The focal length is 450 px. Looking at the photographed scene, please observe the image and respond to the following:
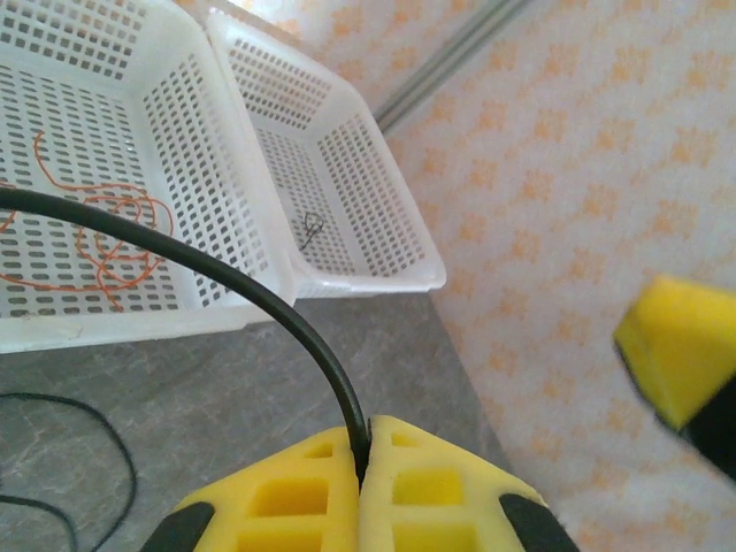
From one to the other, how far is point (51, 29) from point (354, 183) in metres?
0.378

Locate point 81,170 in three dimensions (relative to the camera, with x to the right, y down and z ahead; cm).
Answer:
(-24.7, -9.4, 39.4)

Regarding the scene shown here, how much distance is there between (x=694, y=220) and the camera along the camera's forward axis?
0.577 m

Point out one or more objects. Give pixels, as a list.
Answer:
- black cable (231, 273)

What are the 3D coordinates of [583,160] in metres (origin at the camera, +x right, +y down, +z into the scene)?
(0.322, -0.170, 0.655)

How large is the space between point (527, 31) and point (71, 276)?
70.8 centimetres

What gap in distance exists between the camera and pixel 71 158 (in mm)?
394

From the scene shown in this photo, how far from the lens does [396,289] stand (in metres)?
0.475

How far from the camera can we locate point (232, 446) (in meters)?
0.375

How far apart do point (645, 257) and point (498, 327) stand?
234 millimetres

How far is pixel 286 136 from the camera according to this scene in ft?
2.173

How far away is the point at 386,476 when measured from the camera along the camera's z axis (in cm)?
6.8

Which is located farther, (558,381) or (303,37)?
(558,381)

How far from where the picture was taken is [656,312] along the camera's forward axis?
0.155 m

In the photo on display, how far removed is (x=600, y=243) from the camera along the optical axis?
64.4 cm

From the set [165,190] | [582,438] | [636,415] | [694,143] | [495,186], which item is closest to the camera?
[165,190]

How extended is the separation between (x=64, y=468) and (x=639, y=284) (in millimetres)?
669

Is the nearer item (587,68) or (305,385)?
(305,385)
